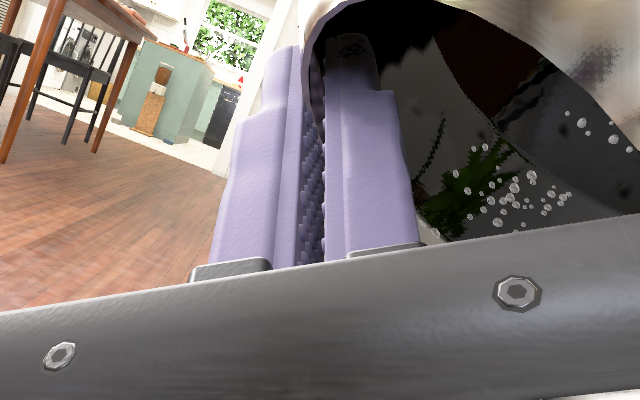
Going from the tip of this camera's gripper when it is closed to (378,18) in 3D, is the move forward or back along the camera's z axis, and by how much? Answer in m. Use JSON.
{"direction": "forward", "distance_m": 0.019}

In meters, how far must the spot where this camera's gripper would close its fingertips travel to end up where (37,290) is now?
1.240

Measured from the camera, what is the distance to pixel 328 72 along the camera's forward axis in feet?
0.425

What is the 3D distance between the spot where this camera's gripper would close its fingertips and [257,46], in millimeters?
9005

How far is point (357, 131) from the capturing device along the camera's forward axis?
10.9 cm

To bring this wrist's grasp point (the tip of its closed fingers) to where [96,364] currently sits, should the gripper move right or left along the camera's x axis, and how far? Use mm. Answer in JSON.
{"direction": "left", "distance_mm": 26}

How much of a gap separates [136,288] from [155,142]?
4335 millimetres

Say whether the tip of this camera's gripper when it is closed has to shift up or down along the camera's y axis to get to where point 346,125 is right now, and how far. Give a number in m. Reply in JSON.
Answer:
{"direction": "down", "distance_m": 0.017}

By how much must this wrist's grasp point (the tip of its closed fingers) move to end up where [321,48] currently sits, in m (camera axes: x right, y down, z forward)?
(-0.001, -0.007, 0.001)

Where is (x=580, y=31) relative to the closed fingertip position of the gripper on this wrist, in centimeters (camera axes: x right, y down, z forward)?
(2.9, 1.2, -8.1)

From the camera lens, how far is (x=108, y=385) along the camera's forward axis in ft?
0.206

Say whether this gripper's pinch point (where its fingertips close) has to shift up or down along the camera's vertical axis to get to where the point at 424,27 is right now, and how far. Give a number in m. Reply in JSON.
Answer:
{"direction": "up", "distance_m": 0.023}

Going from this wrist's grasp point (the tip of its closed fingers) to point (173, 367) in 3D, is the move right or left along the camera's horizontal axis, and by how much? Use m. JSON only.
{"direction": "left", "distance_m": 0.017}

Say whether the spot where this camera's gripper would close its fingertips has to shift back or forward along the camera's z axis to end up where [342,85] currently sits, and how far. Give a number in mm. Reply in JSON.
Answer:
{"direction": "back", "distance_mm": 26}

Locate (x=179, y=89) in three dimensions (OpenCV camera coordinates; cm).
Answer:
(-143.1, -112.5, 605.4)

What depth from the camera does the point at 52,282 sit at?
1295 mm

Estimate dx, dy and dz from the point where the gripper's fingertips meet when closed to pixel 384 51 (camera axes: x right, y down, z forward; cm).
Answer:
(1.8, -1.2, 2.4)

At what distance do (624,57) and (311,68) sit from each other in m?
0.075

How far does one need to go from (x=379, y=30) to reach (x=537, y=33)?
4.07 inches

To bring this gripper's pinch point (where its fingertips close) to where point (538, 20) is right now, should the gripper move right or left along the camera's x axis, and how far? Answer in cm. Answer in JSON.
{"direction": "right", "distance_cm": 2.5}
